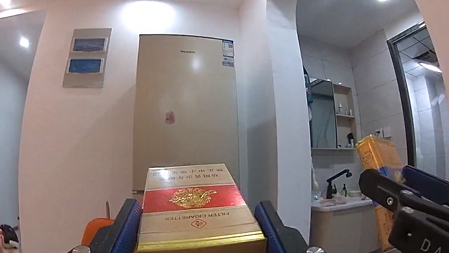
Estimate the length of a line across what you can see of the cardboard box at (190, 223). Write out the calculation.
Real span ≈ 5.5 cm
Opposite edges: (139, 227), (256, 220)
Apparent span = sqrt((256 - 139)^2 + (227 - 220)^2) = 117 px
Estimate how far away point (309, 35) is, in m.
2.018
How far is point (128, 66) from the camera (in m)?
1.682
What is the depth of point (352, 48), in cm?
204.1
